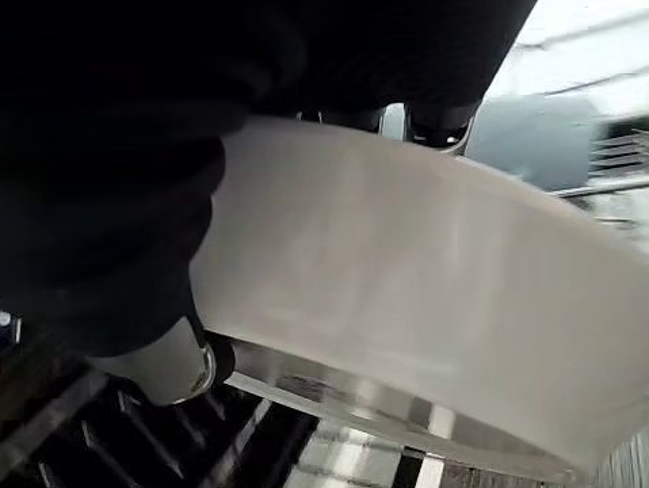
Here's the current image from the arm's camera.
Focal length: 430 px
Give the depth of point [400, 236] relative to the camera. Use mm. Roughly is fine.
76 mm.

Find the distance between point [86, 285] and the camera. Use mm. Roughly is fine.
58 mm.

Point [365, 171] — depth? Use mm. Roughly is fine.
76 mm.

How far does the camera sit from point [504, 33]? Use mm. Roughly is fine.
79 mm.

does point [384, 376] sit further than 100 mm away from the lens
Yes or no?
No.

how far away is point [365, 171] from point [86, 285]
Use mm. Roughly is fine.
47 mm.

